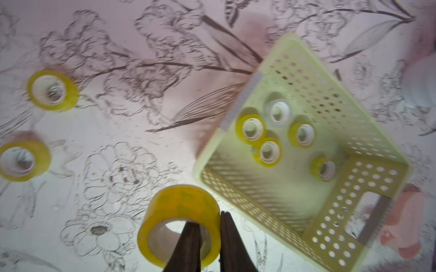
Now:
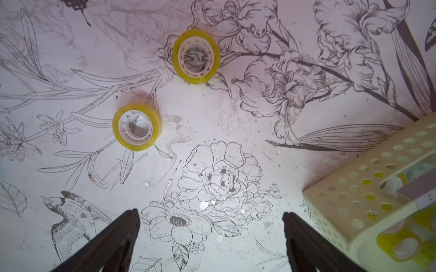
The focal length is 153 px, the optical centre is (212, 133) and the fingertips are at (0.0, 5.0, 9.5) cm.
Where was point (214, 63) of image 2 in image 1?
[67, 89]
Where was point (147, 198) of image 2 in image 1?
[61, 220]
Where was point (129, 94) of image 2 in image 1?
[9, 138]
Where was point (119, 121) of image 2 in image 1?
[1, 163]
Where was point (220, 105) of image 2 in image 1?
[94, 118]
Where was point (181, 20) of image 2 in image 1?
[34, 68]
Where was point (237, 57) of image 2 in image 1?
[92, 78]
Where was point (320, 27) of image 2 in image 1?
[147, 38]
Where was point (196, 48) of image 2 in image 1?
[56, 83]
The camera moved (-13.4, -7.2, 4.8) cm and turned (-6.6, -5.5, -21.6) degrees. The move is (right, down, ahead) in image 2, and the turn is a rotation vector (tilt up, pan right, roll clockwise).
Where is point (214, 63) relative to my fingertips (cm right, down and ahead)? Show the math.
Match in image 1: (67, 89)
Lens distortion: small
Corrected for the turn = (67, 89) rotated by (6.6, 5.5, 21.6) degrees = (113, 26)
Parallax in x = 113 - 214 = -101 px
Pixels from centre = 113 - 212 = -99 px
Depth = (focal length × move right - pixels from centre × move ahead) / parallax = (153 × (-13.4) - (-99) × 4.8) / (-101) = (-2050.2 - (-475.2)) / (-101) = -1575 / (-101) = 15.6 cm
Right of the camera ≈ 0.2 cm
Down from the camera ≈ -6.7 cm
Offset = (right, down, depth) - fingertips = (0.2, -6.7, 15.6) - (0.0, 5.0, 9.5) = (0.2, -11.7, 6.1) cm
If I closed now, would that point be between the fingertips? no
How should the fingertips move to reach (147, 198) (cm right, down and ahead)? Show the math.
Match in image 1: (61, 220)
Lens distortion: small
Corrected for the turn = (61, 220) rotated by (6.6, 5.5, 21.6) degrees = (77, 142)
Parallax in x = 77 - 147 = -70 px
Pixels from centre = 77 - 212 = -135 px
Depth = (focal length × move right - pixels from centre × move ahead) / parallax = (153 × (-13.4) - (-135) × 4.8) / (-70) = (-2050.2 - (-648)) / (-70) = -1402.2 / (-70) = 20.0 cm
Right of the camera ≈ -8.4 cm
Down from the camera ≈ 7.9 cm
Offset = (right, down, depth) - fingertips = (-8.4, 7.9, 20.0) - (0.0, 5.0, 9.5) = (-8.4, 2.9, 10.5) cm
If I closed now, would that point be between the fingertips? no
